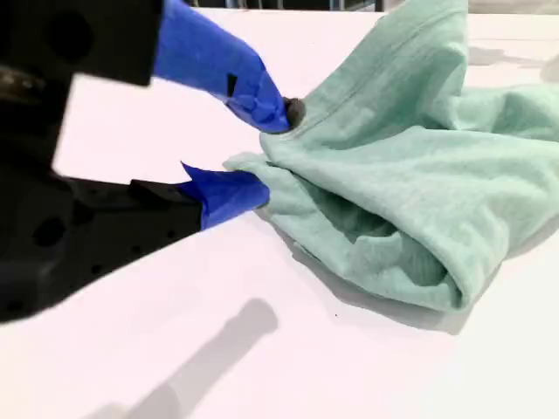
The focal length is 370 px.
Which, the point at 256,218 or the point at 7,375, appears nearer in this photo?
the point at 7,375

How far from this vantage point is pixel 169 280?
0.560ft

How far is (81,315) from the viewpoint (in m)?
0.160

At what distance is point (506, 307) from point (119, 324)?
15.0 cm

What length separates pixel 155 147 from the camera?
27.6 cm

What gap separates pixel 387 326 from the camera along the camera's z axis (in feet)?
0.462

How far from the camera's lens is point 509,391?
4.62 inches

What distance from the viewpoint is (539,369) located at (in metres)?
0.122

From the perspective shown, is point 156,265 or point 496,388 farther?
point 156,265

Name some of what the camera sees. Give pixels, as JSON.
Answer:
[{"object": "rumpled tshirt", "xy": [410, 175]}]

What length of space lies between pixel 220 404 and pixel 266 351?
0.076ft

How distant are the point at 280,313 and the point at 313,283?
2.0 centimetres

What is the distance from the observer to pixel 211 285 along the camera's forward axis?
0.166m

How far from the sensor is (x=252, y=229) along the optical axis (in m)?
0.194

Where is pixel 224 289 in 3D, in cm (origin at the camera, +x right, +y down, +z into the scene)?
(-3.2, 4.2, 16.4)

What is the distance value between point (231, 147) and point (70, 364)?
6.56 inches

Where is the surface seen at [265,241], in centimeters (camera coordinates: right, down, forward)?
(-1.7, 2.1, 18.5)
